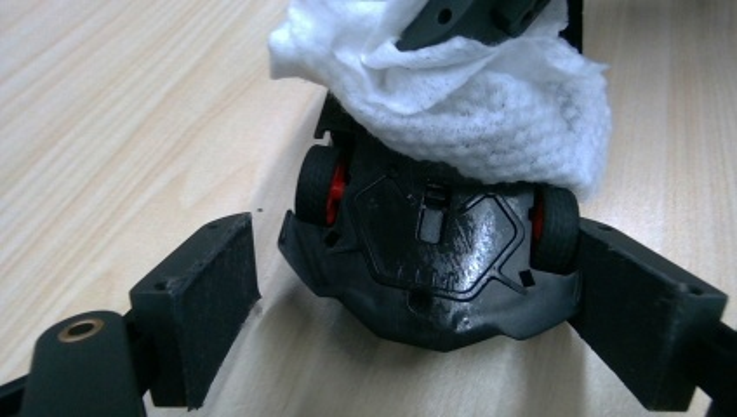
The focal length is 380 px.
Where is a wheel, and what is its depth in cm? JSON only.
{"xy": [553, 212], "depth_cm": 7.7}
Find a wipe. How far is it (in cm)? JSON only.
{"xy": [494, 108], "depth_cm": 7.9}
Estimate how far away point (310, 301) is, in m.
0.107
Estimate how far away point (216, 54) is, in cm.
16.6
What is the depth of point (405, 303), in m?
0.076
